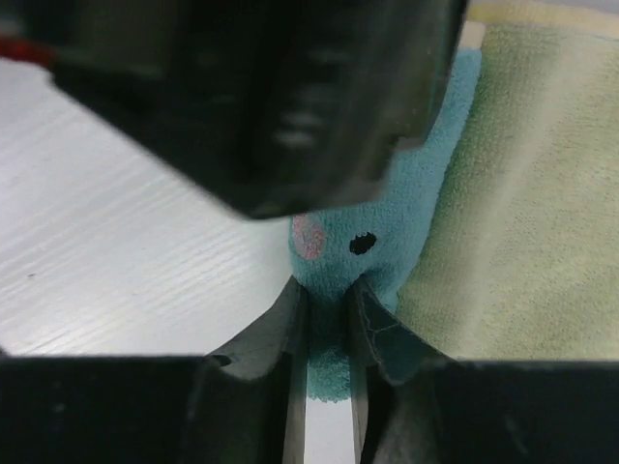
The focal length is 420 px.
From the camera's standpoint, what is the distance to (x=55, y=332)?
168 mm

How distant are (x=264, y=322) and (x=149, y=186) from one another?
76 millimetres

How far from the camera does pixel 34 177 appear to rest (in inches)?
5.75

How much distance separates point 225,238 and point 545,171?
0.116 m

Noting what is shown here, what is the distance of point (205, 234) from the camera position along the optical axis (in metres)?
0.154

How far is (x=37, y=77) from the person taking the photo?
135mm

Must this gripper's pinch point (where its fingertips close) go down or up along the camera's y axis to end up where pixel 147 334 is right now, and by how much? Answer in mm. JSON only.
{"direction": "down", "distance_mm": 24}

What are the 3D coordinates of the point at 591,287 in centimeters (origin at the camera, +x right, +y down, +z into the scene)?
(11.0, 2.2, 15.7)

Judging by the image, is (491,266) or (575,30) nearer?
(575,30)

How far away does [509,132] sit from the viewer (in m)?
0.134

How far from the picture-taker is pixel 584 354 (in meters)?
0.166

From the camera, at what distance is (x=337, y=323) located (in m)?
0.133

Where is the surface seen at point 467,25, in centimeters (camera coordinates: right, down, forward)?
(4.9, -6.4, 12.6)

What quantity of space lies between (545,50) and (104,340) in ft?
0.621

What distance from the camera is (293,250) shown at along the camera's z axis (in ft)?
0.419

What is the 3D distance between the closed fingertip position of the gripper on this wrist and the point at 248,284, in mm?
33

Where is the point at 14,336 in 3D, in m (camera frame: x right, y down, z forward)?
(-0.115, 0.041, 0.169)

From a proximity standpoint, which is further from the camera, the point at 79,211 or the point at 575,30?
the point at 79,211

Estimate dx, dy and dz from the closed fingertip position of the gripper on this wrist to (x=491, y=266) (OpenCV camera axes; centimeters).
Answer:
(6.2, -0.4, 0.5)

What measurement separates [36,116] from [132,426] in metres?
0.140

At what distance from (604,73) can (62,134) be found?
0.585 ft

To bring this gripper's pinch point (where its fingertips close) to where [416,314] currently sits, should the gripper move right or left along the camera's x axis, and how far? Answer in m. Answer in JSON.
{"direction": "right", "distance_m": 0.035}

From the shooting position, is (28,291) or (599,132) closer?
(599,132)

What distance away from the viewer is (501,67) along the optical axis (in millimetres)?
128
